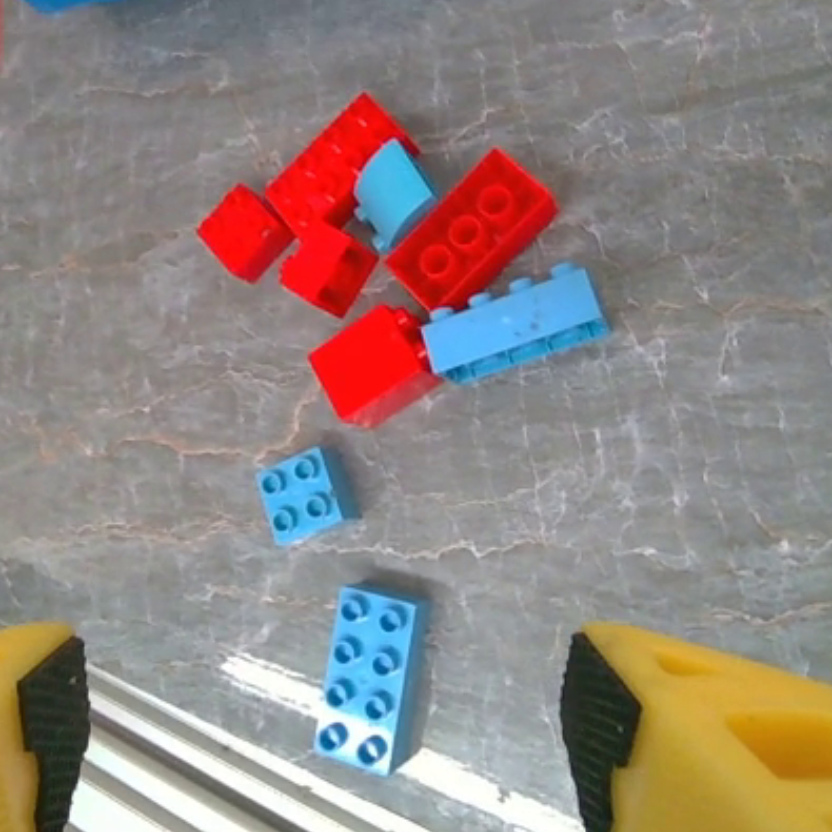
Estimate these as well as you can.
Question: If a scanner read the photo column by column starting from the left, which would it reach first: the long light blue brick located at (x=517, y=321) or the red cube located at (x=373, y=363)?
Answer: the red cube

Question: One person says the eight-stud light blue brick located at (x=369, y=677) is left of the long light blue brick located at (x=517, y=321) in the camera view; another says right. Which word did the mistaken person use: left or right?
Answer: right

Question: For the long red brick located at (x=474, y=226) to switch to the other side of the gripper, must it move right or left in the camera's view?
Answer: left

